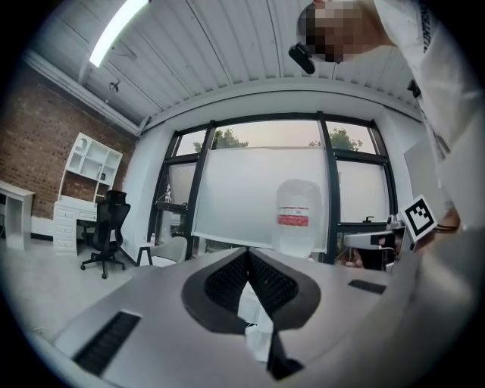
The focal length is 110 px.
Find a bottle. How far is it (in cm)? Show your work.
Position in the image: (298, 198)
Opposite edges: (275, 216), (321, 221)
Apparent size = sqrt((321 - 275)^2 + (221 - 216)^2) = 46 px
Actual size ≈ 26.2 cm
Depth = focal length * actual size / apparent size = 110 * 26.2 / 46 = 62.7 cm
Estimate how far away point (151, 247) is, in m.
0.943
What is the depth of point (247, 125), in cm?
164.5
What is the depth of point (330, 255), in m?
0.886
